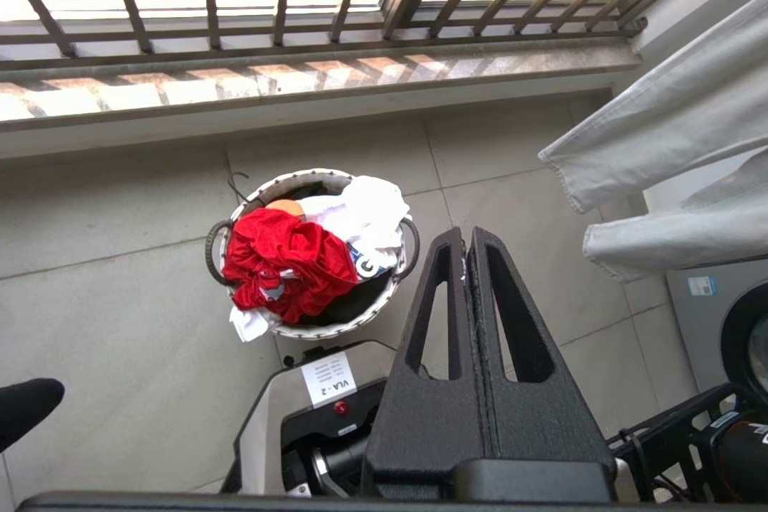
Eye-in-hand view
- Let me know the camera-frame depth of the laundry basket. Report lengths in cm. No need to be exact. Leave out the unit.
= 104
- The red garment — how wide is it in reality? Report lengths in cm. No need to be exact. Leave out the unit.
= 25
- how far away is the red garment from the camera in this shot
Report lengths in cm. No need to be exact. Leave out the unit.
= 87
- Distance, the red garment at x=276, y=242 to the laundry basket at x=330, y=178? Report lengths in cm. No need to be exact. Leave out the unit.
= 24
